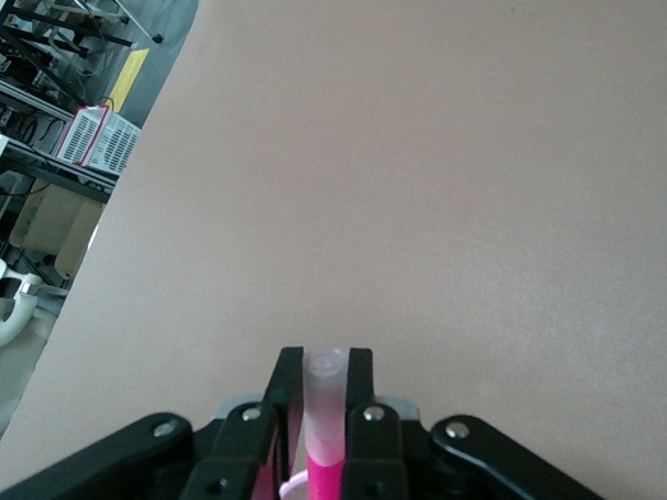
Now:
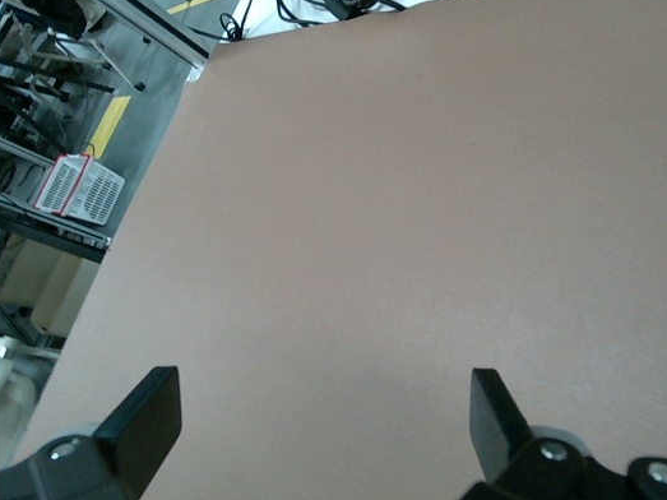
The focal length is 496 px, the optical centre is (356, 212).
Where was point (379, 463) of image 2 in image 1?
[403, 340]
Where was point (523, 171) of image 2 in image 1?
[568, 31]
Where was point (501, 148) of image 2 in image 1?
[543, 11]
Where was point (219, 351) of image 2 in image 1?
[236, 248]
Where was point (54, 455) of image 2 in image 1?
on the gripper
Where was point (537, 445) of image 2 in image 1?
on the gripper
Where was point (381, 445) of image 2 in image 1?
[406, 322]
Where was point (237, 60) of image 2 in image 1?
out of view
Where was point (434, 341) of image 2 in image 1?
[464, 213]
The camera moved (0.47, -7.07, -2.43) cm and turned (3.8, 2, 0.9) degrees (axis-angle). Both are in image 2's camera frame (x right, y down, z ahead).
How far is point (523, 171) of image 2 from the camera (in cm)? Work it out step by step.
Match in image 1: (568, 31)
Lens distortion: small
Without the rotation = (568, 31) rotated by (-3.8, -2, -0.9) degrees = (541, 67)
Disparity in y = 67 - 171 = -104 px
Pixels from centre = 67 - 212 = -145 px
Depth = (focal length × move down - pixels from centre × move ahead) / disparity = (496 × (-7.07) - (-145) × (-2.43)) / (-104) = (-3506.72 - 352.35) / (-104) = -3859.07 / (-104) = 37.1 cm
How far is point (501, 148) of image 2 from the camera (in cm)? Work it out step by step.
Match in image 1: (543, 11)
Lens distortion: small
Without the rotation = (543, 11) rotated by (-3.8, -2, -0.9) degrees = (516, 48)
Disparity in y = 48 - 148 = -100 px
Pixels from centre = 48 - 212 = -164 px
Depth = (focal length × move down - pixels from centre × move ahead) / disparity = (496 × (-7.07) - (-164) × (-2.43)) / (-100) = (-3506.72 - 398.52) / (-100) = -3905.24 / (-100) = 39.1 cm
